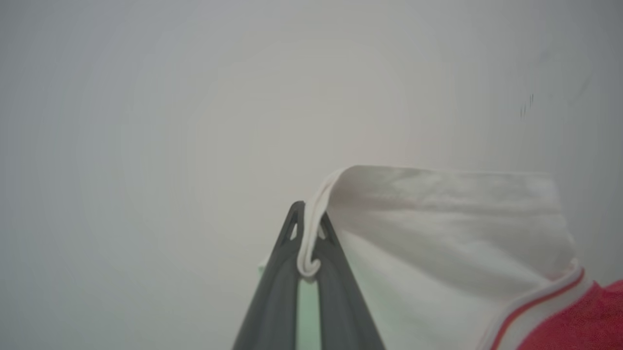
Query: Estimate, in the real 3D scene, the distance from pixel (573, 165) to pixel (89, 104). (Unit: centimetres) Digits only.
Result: 75
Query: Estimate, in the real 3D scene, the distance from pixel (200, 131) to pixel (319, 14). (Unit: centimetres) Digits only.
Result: 25
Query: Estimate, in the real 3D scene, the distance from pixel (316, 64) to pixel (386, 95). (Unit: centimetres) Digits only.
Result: 11
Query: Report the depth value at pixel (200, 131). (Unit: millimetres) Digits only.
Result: 355
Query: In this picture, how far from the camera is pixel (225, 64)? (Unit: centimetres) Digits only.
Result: 35
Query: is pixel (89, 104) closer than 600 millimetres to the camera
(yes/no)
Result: yes
